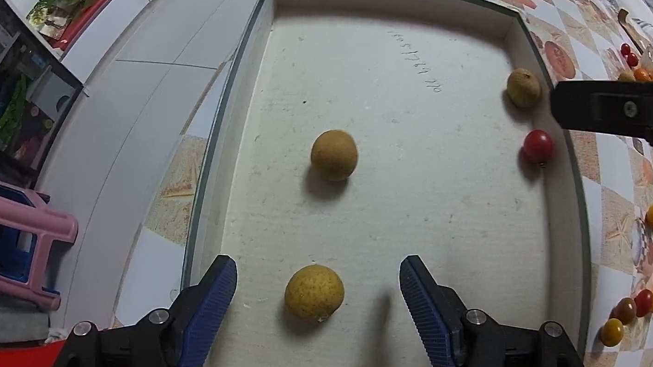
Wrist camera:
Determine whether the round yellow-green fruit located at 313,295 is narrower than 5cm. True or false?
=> True.
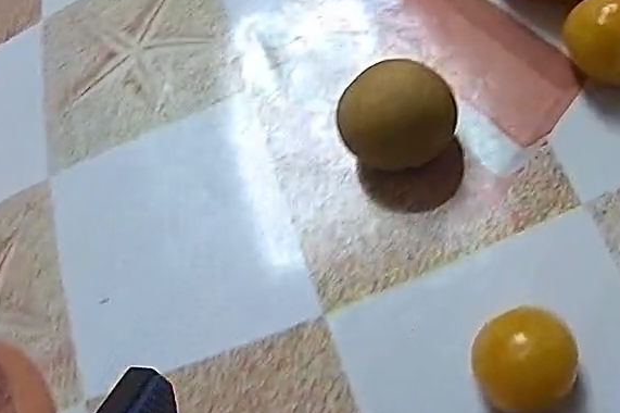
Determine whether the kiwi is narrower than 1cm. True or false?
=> False.
